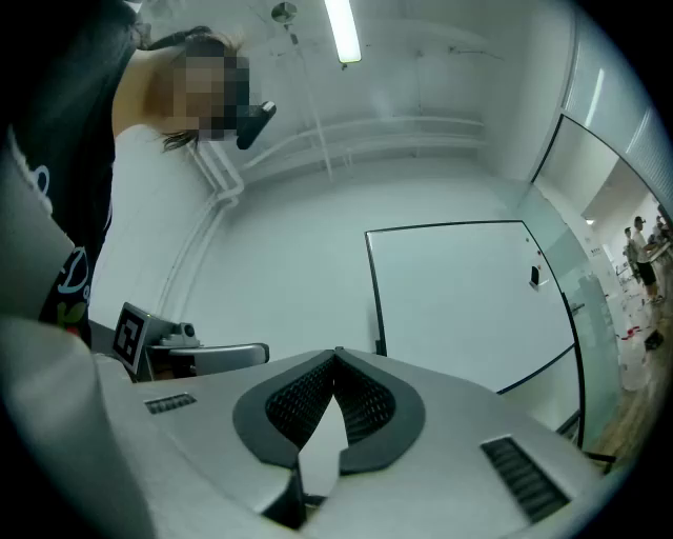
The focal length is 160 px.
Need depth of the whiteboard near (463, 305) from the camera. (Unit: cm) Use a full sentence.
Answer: The photo places the whiteboard near (463, 305) at a depth of 52 centimeters.
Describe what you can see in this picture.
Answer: A fisheye view past a dark-edged gripper shows a white room with a framed board, pipes along the walls, a person close by on the left, and more people in the distance through a glass partition on the right.
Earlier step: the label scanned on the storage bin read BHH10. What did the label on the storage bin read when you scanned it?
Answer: The storage bin's label read BHH10.
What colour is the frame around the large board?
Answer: Black
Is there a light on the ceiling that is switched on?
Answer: Yes, a long ceiling light is glowing at the top of your view.
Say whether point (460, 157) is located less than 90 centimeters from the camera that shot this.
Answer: Nope.
